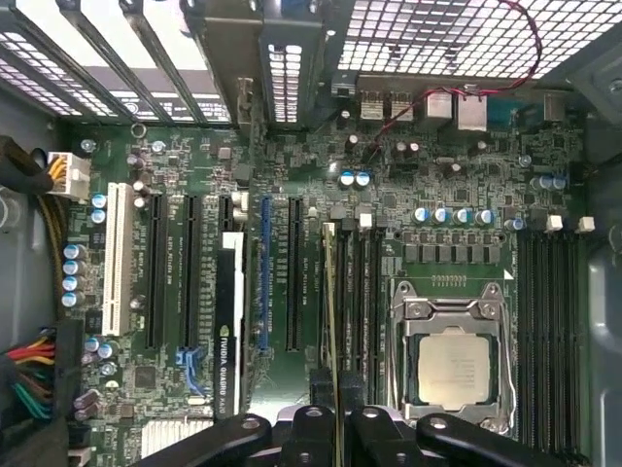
Input: Estimate the distance between the camera and the CPU socket at <457, 363>. Measure in mm.
Output: 228 millimeters
Input: Tell me how far into the scene point <198, 304> sits, measured from the camera. Measure in mm.
Output: 228 millimeters
Input: is point <175, 293> further away than 400 millimeters from cam
Reply YES or NO.
Output: NO
Input: What's farther from the viewpoint: point <86, 75> or point <136, 452>?
Output: point <136, 452>
Input: Point <16, 257> closer than 460 millimeters to the lens? Reply YES or NO.
Output: YES
Input: Give the depth of point <93, 382> relative to the camera. Measure in mm.
Output: 224 millimeters
Input: Roughly how far is point <175, 293> from the CPU socket at <457, 363> in the actual scene? Measure in mm.
Output: 173 millimeters
